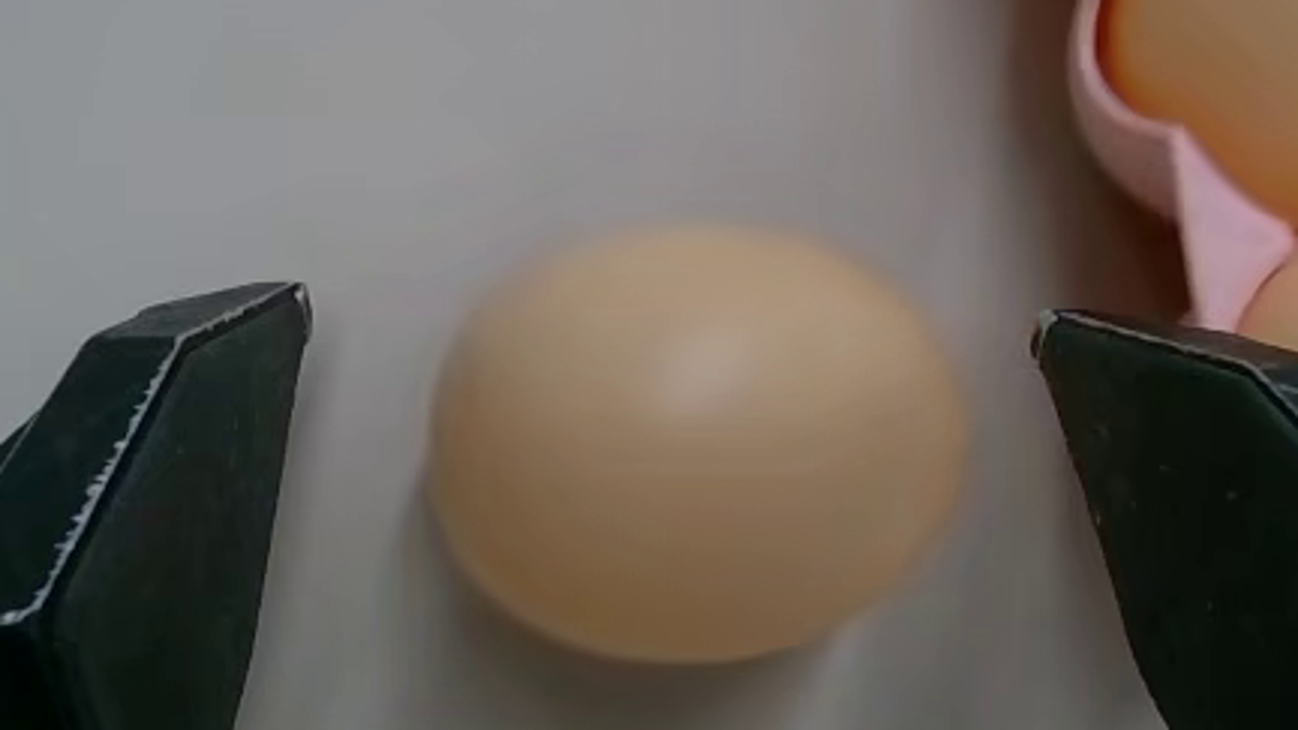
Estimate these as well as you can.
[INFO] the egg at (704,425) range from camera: 9 centimeters
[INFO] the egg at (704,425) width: 5 centimeters
